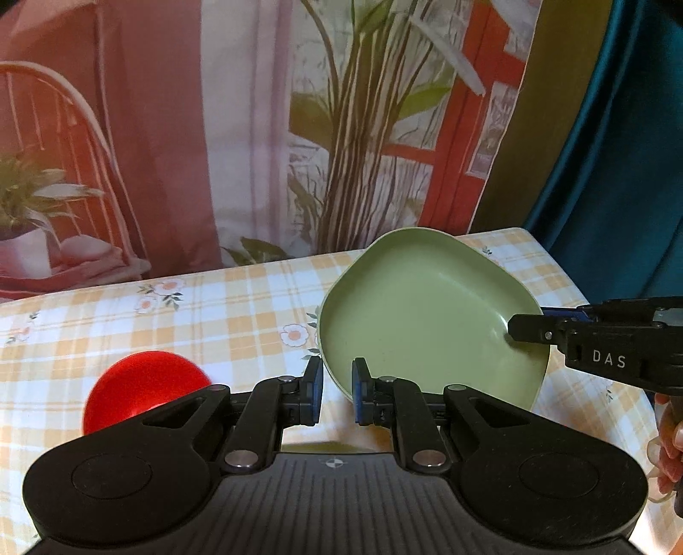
the red bowl @ (141, 384) camera range	20 centimetres.
spatial distance the red bowl @ (141, 384) to the green plate @ (427, 316)	22 centimetres.
point (475, 218) camera range	45 centimetres.
farther-by the table @ (214, 308) vs point (373, 524)	27 centimetres.
d(the table @ (214, 308), point (284, 25))	29 centimetres.
